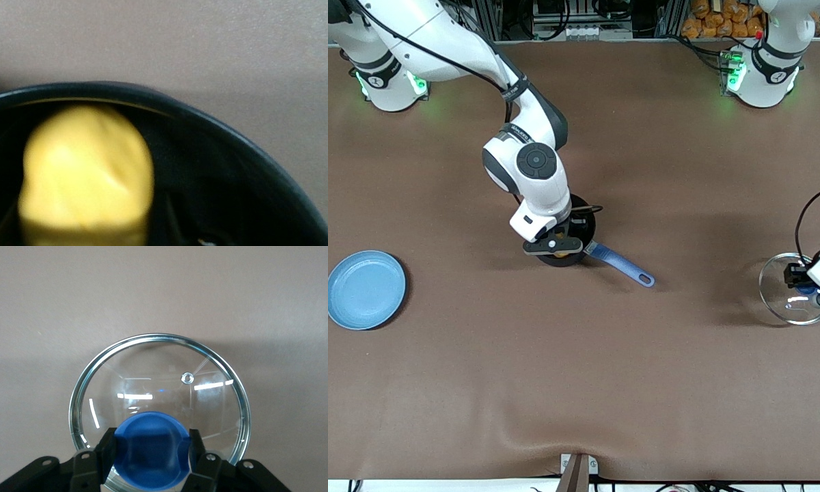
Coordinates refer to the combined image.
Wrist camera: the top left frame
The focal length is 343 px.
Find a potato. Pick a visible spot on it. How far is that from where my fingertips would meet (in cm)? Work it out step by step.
Where the fingertips would meet: pixel (94, 206), depth: about 16.4 cm
Potato: pixel (86, 200), depth: about 13.0 cm
Ahead = object depth - fingertip depth = 13.0 - 16.4 = -3.4 cm
Right of the fingertips: about -0.1 cm
Down from the fingertips: about -1.5 cm
Total distance = sqrt(ahead^2 + right^2 + down^2) = sqrt((-3.4)^2 + (-0.1)^2 + (-1.5)^2) = 3.7 cm
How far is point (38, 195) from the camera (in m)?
0.14
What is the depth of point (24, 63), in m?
0.19
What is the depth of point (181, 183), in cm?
17.7
